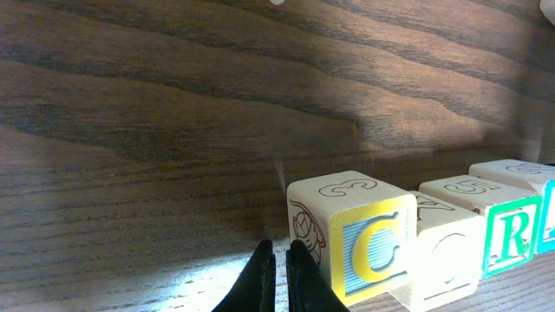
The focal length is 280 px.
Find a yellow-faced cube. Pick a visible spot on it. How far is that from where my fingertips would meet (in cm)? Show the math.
Where the fingertips would meet: at (276, 255), depth ≈ 9.5 cm
Yellow-faced cube: at (351, 212), depth ≈ 7.6 cm
Forward = object depth - fingertip depth = 7.6 - 9.5 = -1.9 cm
Right of the fingertips ≈ 2.0 cm
Down from the fingertips ≈ -1.8 cm
Total distance = sqrt(forward^2 + right^2 + down^2) = sqrt((-1.9)^2 + 2.0^2 + (-1.8)^2) = 3.3 cm
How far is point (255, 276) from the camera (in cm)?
6.8
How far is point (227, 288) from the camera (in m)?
0.100
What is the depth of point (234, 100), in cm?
8.9
